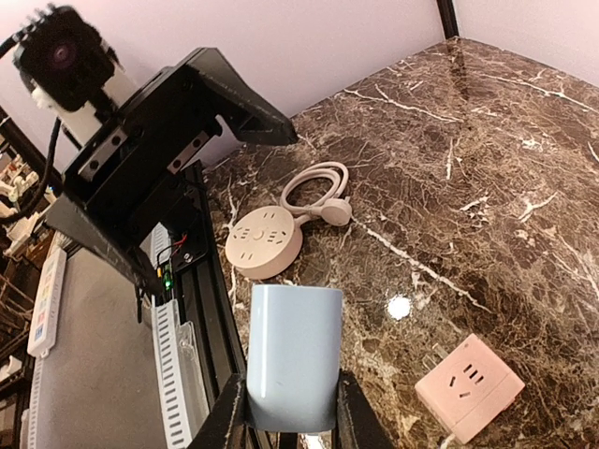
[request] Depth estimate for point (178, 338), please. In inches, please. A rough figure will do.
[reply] 15in
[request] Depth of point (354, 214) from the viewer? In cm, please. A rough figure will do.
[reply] 41cm
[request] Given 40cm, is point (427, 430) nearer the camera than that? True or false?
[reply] True
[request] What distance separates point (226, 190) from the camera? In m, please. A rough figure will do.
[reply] 0.57m
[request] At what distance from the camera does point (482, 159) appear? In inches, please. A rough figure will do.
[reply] 15in
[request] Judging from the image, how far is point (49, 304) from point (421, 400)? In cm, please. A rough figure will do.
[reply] 71cm
